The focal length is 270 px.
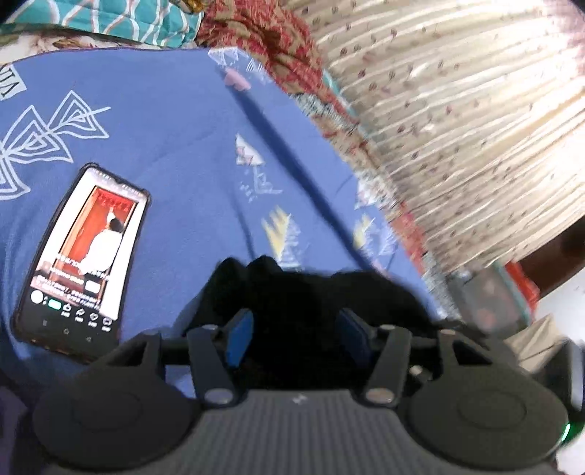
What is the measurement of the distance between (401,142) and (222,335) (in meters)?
1.48

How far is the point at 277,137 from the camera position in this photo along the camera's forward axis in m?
0.58

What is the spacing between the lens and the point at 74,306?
128mm

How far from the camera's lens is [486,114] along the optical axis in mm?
1089

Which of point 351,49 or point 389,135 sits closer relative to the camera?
point 351,49

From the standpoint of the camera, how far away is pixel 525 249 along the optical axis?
1.43 meters

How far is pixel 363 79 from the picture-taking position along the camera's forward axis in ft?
3.79

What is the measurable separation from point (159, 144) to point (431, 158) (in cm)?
143.1

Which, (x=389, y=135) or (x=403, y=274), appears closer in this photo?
(x=403, y=274)

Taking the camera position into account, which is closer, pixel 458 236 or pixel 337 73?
pixel 337 73

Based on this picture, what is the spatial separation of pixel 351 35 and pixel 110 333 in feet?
4.94

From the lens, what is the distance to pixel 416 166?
4.496 ft

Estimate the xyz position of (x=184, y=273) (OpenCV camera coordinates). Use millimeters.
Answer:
(-105, 21, 230)

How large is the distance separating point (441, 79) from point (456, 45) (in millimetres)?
247

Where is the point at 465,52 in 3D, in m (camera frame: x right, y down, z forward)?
(0.874, -1.046, 0.938)

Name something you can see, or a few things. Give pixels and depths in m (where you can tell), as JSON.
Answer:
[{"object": "black pants", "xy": [293, 292]}, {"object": "lit smartphone", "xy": [84, 263], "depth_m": 0.146}, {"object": "blue patterned bedsheet", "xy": [165, 121], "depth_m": 0.298}, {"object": "red patterned blanket", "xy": [278, 48], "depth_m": 0.679}, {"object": "striped curtain", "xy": [457, 121], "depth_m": 1.162}]

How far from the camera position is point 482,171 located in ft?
4.16

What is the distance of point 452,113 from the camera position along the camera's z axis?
1149 millimetres
